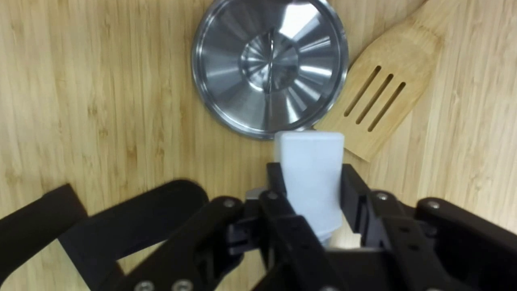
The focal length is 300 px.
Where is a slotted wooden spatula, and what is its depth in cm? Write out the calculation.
Position in the image: (392, 86)
Endpoints: (366, 48), (423, 92)
Apparent span = sqrt((423 - 366)**2 + (92 - 48)**2) = 72 px
Real span ~ 5.7 cm
Depth = focal length * real span / apparent span = 300 * 5.7 / 72 = 23.8 cm
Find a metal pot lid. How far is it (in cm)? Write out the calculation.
Position in the image: (270, 67)
Endpoints: (191, 69), (347, 69)
Apparent span = 347 - 191 = 156 px
Real span ~ 12.3 cm
Depth = focal length * real span / apparent span = 300 * 12.3 / 156 = 23.7 cm
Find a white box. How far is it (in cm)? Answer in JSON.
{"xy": [312, 183], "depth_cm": 15.7}
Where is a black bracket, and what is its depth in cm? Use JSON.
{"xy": [139, 214], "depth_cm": 26.6}
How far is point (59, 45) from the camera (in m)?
0.240
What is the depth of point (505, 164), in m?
0.248
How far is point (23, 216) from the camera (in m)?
0.210
